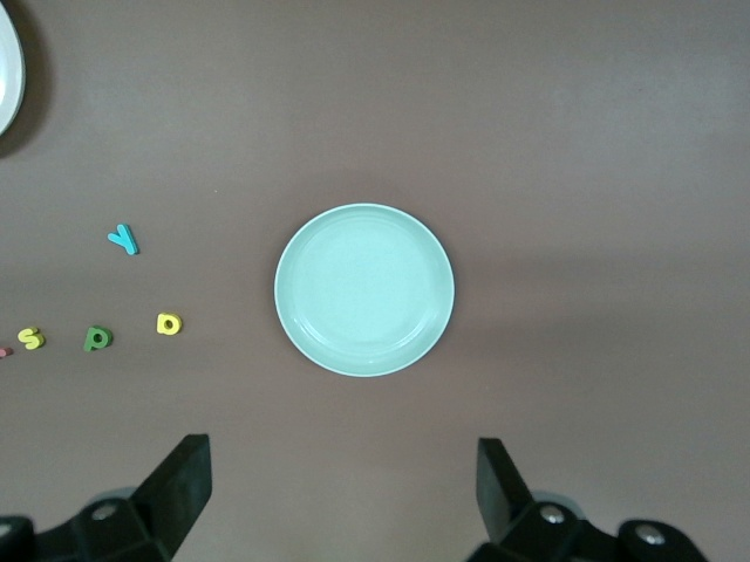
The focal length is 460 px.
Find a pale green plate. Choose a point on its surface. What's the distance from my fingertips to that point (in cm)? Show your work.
Where the fingertips would meet: pixel (348, 447), depth ≈ 16.4 cm
Pale green plate: pixel (365, 290), depth ≈ 52.4 cm
Forward = object depth - fingertip depth = 52.4 - 16.4 = 36.0 cm
Right of the fingertips ≈ -0.4 cm
Down from the fingertips ≈ -5.0 cm
Straight-line distance = sqrt(forward^2 + right^2 + down^2) = sqrt(36.0^2 + (-0.4)^2 + (-5.0)^2) = 36.3 cm
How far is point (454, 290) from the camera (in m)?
0.504
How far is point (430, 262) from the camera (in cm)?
51.1
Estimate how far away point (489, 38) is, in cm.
46.9
